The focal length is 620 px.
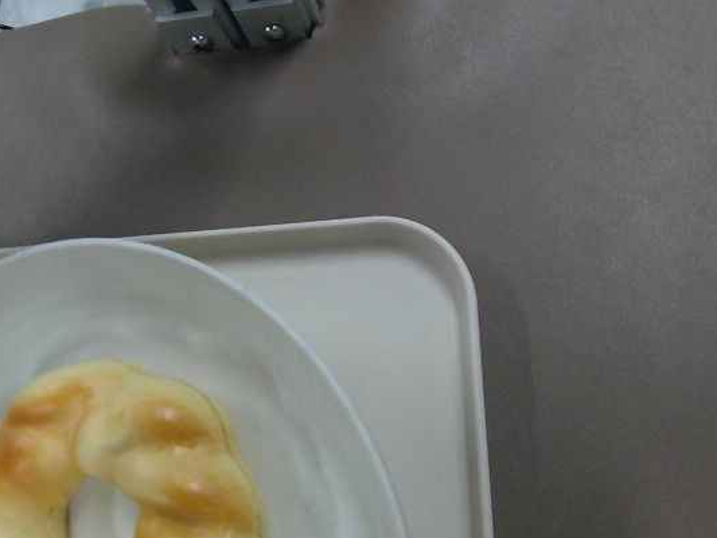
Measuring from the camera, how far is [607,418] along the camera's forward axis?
0.201m

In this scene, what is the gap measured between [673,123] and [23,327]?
23.2cm

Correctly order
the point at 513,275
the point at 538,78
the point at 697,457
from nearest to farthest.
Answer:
the point at 697,457, the point at 513,275, the point at 538,78

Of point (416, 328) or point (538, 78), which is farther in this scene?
point (538, 78)

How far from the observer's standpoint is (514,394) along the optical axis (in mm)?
209

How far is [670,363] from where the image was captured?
0.662 ft

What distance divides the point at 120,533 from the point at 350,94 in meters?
0.182

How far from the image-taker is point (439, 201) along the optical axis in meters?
0.237

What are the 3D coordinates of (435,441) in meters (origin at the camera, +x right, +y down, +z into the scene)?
(0.026, 0.058, 0.207)

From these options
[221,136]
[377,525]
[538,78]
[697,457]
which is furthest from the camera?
[221,136]

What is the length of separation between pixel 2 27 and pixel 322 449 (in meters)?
0.466

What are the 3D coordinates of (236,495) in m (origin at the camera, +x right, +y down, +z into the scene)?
(-0.033, 0.062, 0.169)

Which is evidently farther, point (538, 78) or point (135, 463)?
point (538, 78)

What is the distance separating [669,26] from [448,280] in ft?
0.435

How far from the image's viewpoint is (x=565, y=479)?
198 millimetres

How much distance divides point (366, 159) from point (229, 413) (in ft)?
0.380

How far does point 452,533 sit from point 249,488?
0.226 feet

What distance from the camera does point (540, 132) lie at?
0.777 ft

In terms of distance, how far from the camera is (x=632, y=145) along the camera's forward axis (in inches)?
8.96

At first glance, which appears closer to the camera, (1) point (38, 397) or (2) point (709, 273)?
(1) point (38, 397)

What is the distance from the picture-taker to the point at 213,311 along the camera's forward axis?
0.599 feet

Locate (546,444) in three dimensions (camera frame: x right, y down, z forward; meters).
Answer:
(0.061, 0.057, 0.202)

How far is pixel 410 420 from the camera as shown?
21.1 centimetres
